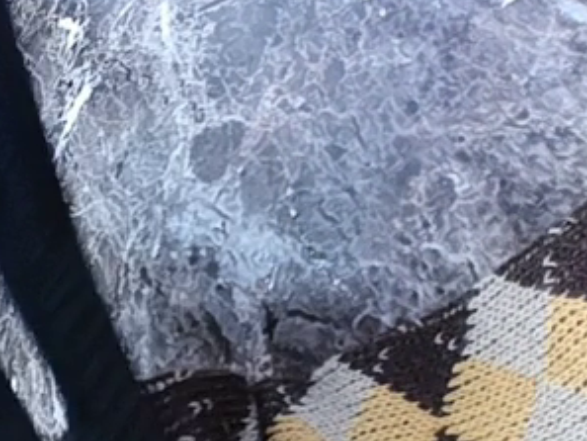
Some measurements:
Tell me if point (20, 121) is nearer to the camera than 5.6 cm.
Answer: nope
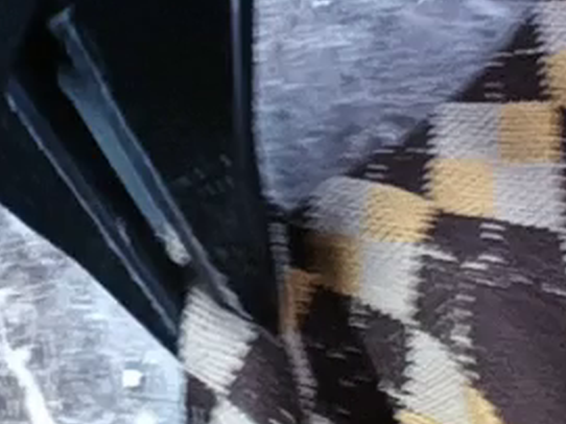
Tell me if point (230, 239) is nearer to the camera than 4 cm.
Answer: nope
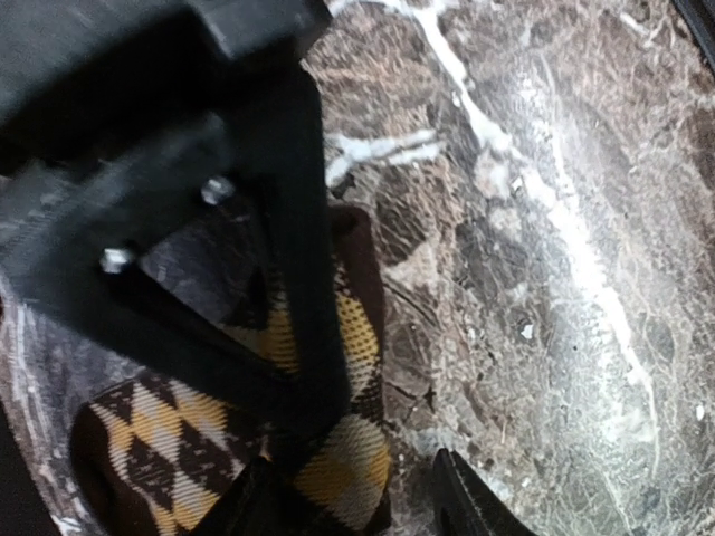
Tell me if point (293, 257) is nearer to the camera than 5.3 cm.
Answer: nope
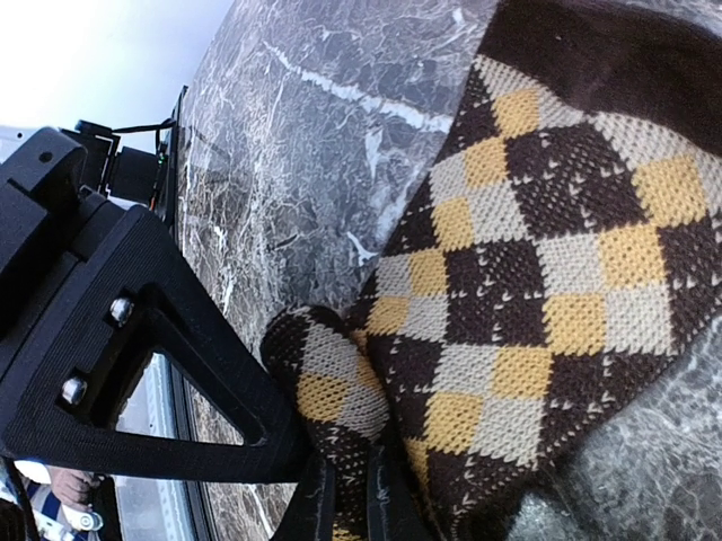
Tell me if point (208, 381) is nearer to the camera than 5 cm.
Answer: nope
